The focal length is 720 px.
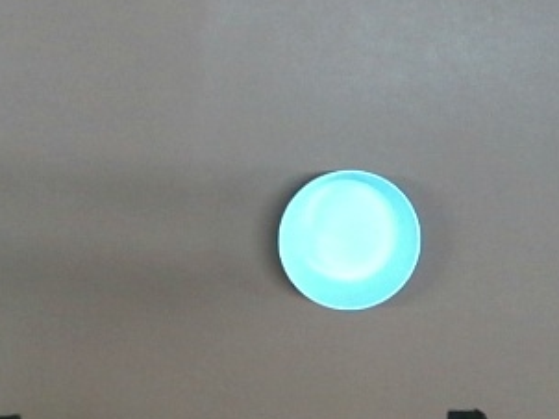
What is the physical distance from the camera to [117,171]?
0.640 meters

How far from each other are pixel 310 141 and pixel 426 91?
0.111 meters

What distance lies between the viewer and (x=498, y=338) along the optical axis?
657 mm

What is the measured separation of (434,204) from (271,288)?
164 mm

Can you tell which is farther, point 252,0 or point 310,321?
point 310,321

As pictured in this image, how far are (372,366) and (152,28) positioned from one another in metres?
0.362

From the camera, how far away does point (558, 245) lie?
643 mm

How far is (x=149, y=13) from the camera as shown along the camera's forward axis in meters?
0.617

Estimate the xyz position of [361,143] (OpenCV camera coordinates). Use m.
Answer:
(0.073, -0.059, 0.632)

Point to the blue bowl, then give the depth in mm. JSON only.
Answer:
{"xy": [348, 241], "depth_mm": 636}

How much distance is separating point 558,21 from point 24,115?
1.563 feet

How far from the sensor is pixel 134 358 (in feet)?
2.190

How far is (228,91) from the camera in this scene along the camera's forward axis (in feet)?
2.057

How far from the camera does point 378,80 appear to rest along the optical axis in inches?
24.52

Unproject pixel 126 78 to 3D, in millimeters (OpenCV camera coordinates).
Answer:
(-135, -116, 627)

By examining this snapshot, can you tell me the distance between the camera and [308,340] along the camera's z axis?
662mm
